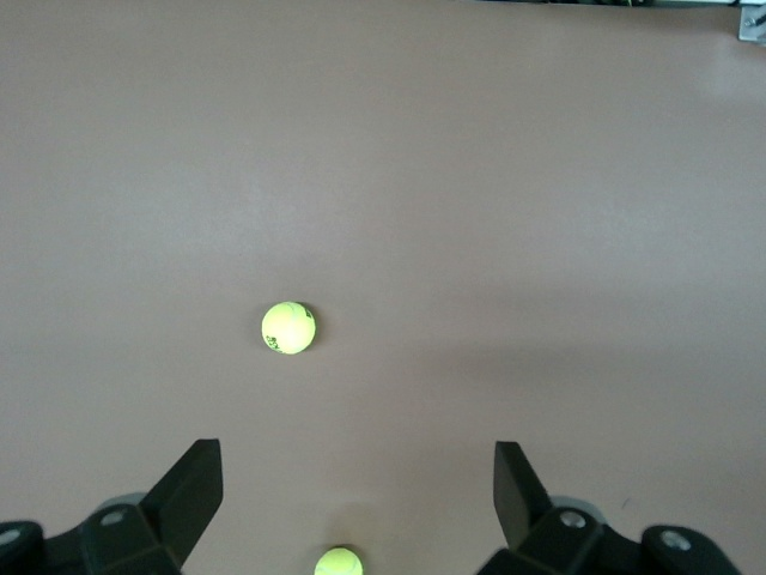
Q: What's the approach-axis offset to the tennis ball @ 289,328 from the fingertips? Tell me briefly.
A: Close to 42.4 centimeters.
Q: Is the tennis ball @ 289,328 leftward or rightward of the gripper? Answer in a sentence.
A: That's left.
